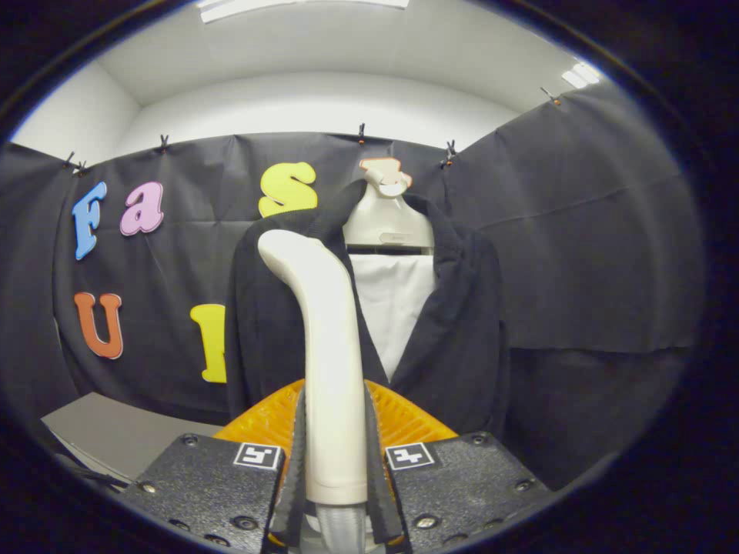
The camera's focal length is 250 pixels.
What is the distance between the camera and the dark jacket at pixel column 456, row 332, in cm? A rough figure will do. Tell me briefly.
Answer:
I'd say 31 cm.
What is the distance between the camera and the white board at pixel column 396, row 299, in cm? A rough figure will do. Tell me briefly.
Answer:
I'd say 31 cm.
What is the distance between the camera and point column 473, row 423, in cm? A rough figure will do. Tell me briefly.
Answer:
I'd say 28 cm.
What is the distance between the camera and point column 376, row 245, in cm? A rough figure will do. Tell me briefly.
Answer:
I'd say 33 cm.
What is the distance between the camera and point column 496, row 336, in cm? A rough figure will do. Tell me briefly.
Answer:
I'd say 32 cm.
